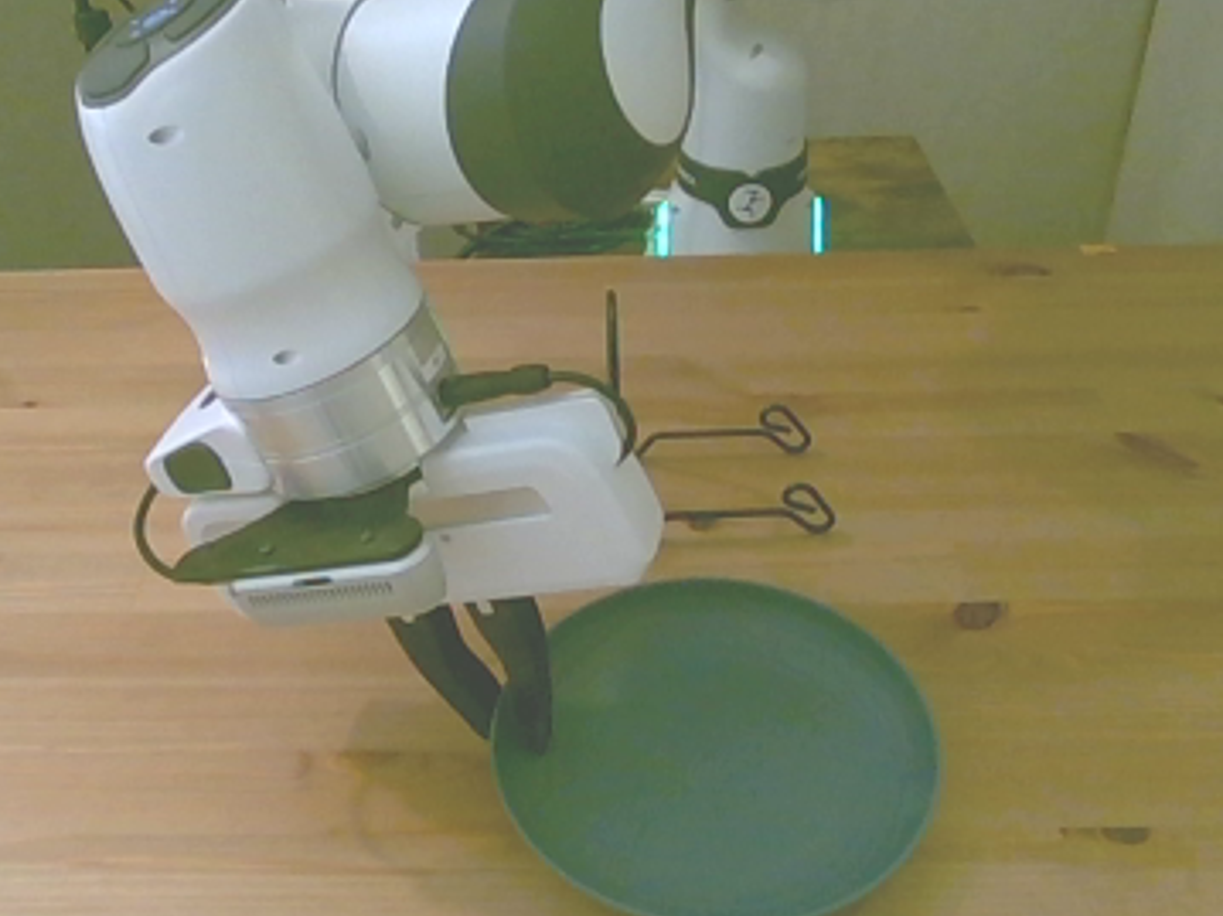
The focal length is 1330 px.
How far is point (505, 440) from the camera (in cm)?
48.9
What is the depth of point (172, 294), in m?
0.47
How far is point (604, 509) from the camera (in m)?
0.49
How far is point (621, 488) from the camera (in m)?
0.50
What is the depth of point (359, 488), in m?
0.51
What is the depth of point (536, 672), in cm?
57.9
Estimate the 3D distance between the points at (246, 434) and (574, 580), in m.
0.14
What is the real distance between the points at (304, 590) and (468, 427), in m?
0.12
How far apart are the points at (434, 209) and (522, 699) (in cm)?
21.8
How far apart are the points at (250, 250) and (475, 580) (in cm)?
16.8
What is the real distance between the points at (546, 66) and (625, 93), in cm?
2.9
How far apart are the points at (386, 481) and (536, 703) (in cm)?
13.7
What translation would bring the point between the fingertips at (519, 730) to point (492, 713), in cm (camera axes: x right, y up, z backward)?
-1.2, 0.7, -0.1
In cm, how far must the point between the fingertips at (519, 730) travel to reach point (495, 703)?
1.6
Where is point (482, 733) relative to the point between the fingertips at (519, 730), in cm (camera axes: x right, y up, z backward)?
-1.7, 0.1, 0.9
